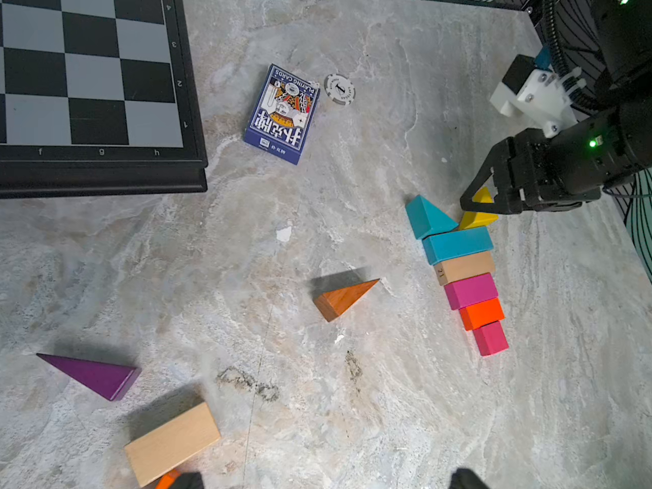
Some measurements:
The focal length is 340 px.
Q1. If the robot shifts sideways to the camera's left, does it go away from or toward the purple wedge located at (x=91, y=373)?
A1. toward

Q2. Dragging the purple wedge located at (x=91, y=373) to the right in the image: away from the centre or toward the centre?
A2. toward the centre

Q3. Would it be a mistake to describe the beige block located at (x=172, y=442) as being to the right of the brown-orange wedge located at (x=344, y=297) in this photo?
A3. yes

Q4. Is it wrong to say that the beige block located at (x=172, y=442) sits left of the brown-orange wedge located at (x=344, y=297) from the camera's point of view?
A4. no

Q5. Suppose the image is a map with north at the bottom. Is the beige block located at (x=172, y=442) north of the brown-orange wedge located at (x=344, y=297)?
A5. yes

